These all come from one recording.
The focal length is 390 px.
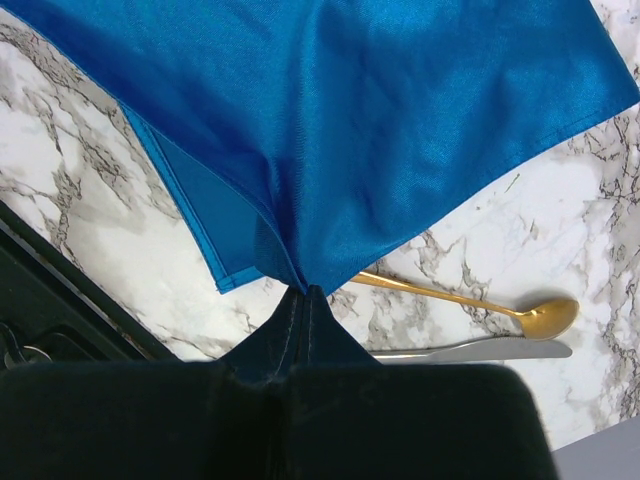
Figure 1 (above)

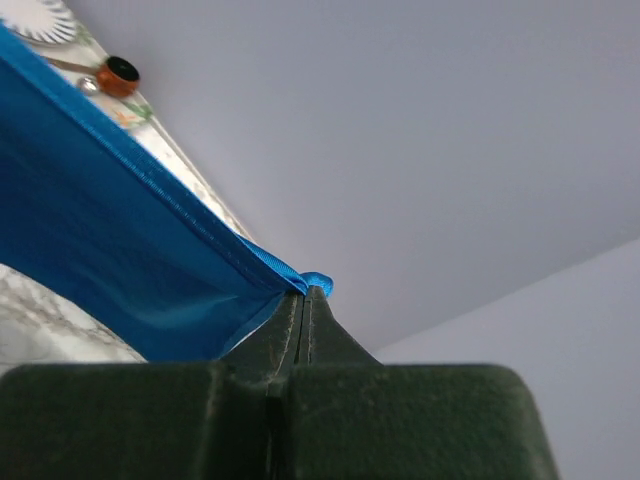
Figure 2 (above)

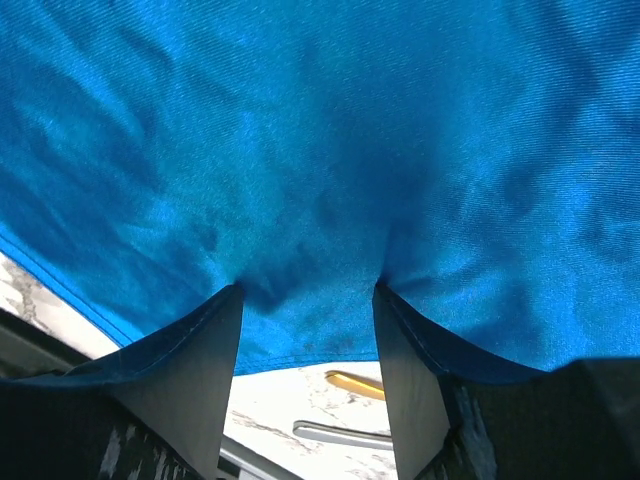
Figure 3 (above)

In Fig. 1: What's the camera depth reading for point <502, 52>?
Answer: I'd say 7.9 inches.
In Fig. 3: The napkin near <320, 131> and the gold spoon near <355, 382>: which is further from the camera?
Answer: The gold spoon is the farther one.
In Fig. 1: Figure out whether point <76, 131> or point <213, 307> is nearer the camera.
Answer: Point <76, 131> is the nearer one.
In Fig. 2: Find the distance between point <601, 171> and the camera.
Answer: 24.6 inches from the camera.
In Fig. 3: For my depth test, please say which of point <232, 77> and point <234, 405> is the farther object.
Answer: Point <234, 405>, it's more distant.
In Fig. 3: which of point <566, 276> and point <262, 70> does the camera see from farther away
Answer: point <566, 276>
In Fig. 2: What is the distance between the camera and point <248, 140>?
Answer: It's about 33.5 inches away.
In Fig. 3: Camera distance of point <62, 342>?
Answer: Looks like 8.4 inches.
